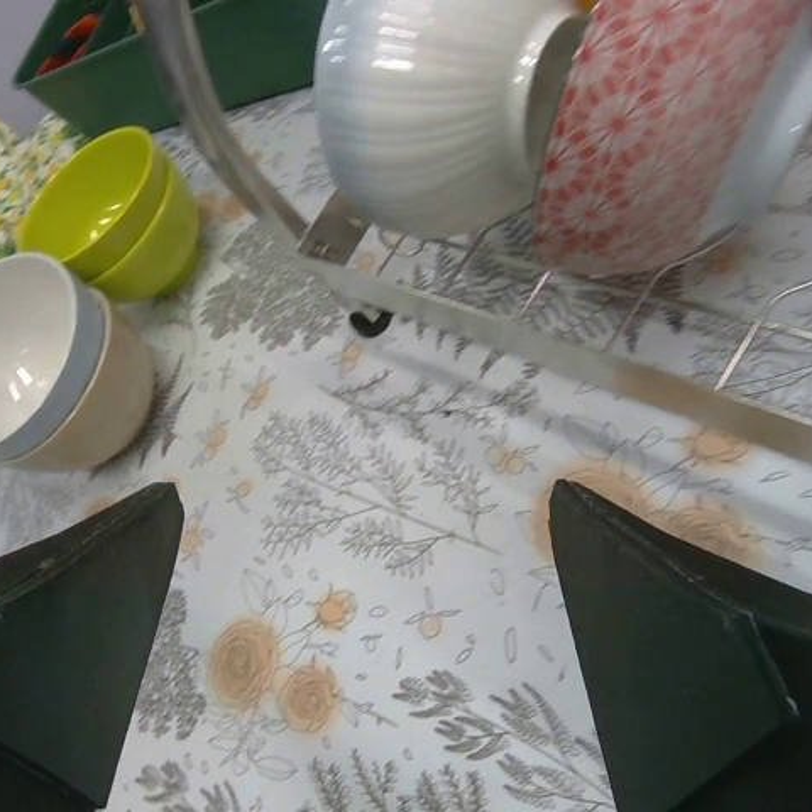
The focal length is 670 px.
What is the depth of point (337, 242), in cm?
30.3
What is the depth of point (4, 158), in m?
0.689
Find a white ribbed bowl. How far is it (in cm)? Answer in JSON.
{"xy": [445, 102], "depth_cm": 21.3}
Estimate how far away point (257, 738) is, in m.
0.290
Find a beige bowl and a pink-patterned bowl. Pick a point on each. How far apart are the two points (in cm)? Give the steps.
Beige bowl: at (107, 398), depth: about 36.3 cm
Pink-patterned bowl: at (657, 127), depth: about 16.9 cm
Gap in the image plane: about 22.7 cm
Depth gap = 36.3 - 16.9 = 19.4 cm
Distance = sqrt(gap in the image plane^2 + depth gap^2) = sqrt(22.7^2 + 19.4^2) = 29.9 cm
